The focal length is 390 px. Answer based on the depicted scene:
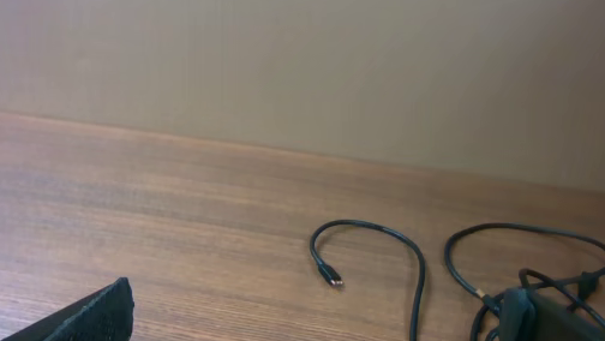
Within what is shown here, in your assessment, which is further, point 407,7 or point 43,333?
point 407,7

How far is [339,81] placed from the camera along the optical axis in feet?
1.929

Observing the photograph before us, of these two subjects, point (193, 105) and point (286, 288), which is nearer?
point (286, 288)

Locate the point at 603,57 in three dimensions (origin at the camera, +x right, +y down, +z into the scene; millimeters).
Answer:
(423, -160, 518)

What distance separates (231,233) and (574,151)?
533mm

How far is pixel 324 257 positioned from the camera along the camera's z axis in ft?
1.328

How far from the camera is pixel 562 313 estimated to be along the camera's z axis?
0.074 metres

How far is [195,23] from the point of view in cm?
58.3

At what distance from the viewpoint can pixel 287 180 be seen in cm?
54.7

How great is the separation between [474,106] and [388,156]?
152 millimetres

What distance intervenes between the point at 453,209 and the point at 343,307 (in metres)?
0.243

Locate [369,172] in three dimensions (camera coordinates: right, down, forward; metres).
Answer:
(0.102, 0.003, 0.592)

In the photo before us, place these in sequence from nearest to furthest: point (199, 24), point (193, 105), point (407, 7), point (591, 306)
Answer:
point (591, 306) → point (407, 7) → point (199, 24) → point (193, 105)

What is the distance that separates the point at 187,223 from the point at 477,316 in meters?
0.308

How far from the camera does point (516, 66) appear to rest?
0.541 meters

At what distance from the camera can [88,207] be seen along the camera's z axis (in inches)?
17.88

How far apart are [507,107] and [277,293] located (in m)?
0.444

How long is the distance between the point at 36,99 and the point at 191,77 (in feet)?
0.929

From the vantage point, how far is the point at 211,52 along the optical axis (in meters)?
0.598

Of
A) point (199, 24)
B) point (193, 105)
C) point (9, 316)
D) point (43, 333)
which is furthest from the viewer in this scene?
point (193, 105)

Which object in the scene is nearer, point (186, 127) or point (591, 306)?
point (591, 306)

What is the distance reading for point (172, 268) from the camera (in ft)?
1.230

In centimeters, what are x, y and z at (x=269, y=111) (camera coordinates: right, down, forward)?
(-5.2, -9.5, 62.6)
